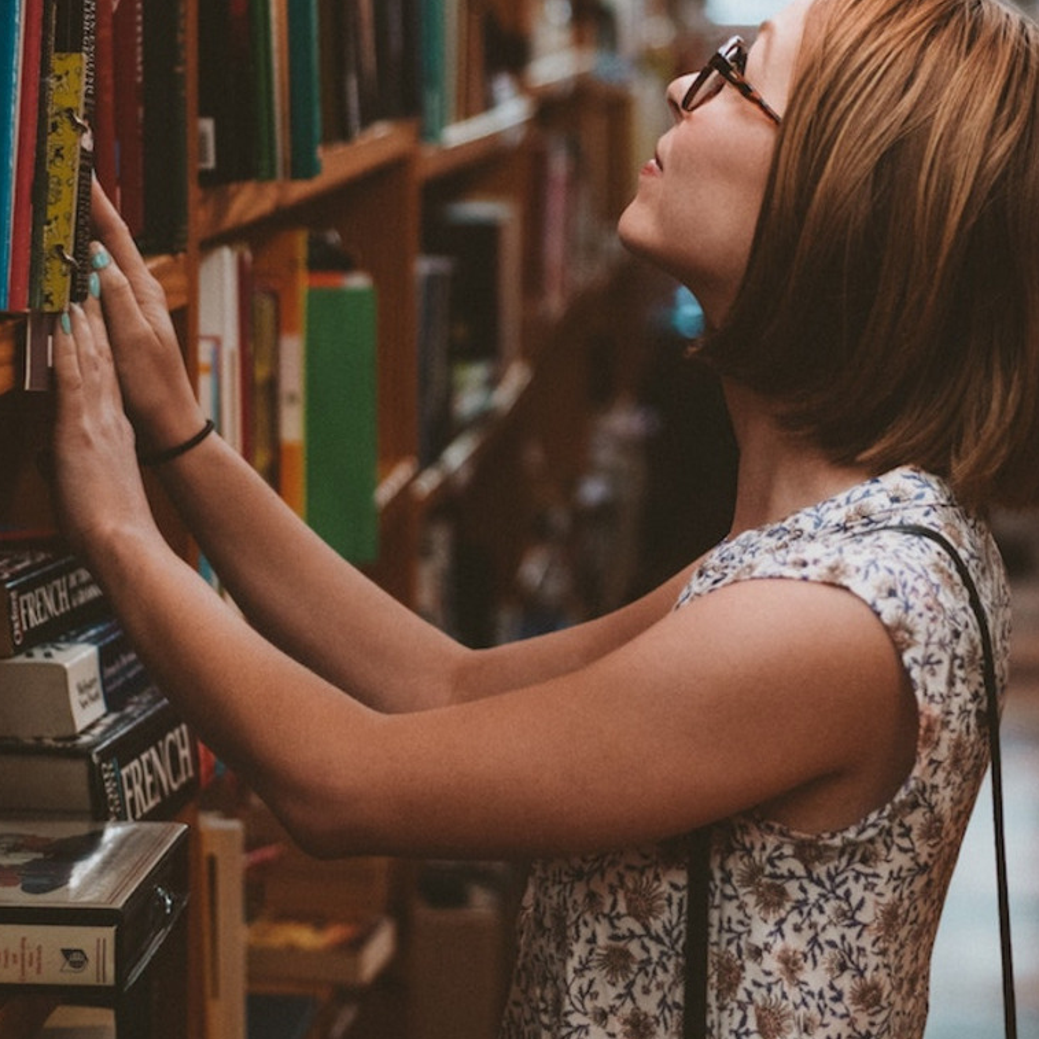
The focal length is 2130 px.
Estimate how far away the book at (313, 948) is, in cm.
216.0
